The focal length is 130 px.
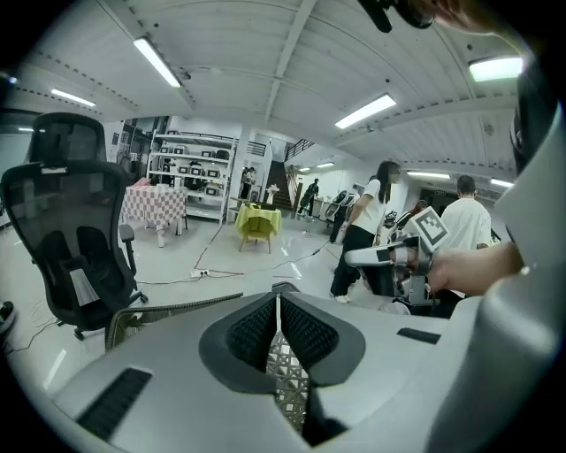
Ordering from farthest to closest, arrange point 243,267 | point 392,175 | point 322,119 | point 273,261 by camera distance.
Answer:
point 322,119 → point 273,261 → point 243,267 → point 392,175

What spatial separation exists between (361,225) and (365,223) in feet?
0.152

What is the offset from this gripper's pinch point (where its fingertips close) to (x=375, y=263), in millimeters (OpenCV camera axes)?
(149, 7, 78)

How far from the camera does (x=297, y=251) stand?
251.4cm

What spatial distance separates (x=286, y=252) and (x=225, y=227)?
148.9 cm

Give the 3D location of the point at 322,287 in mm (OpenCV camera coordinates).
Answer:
(544, 777, 1585)

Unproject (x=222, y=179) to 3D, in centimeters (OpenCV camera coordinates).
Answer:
(-125.1, -103.6, 268.9)

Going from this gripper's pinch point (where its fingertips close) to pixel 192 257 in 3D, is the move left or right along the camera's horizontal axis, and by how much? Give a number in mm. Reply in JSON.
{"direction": "left", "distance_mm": 1149}

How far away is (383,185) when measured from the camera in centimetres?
102.9

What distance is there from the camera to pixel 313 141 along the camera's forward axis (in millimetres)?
3239

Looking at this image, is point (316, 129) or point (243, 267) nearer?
point (243, 267)

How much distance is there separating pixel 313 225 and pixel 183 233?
3.605 metres

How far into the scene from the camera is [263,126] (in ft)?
9.648

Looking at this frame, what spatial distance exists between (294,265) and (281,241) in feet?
3.133

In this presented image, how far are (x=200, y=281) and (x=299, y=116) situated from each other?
3.670 meters

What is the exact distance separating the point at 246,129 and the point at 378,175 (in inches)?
127.18

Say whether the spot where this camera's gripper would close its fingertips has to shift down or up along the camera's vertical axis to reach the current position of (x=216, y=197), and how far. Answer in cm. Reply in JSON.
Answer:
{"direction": "up", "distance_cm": 70.8}

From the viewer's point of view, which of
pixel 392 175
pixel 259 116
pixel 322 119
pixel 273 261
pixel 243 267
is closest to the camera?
pixel 392 175

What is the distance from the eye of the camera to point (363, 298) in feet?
4.831

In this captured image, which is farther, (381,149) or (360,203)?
(381,149)

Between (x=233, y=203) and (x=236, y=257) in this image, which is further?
(x=233, y=203)

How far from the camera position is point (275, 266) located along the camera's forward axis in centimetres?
184.3

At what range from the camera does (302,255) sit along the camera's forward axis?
7.855 ft

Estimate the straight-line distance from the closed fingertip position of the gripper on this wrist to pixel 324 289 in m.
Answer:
1.696

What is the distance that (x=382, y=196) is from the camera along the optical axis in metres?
1.048

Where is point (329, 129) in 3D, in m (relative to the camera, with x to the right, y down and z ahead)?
(1.248, -2.452, 2.822)

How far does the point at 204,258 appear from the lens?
63.10 inches
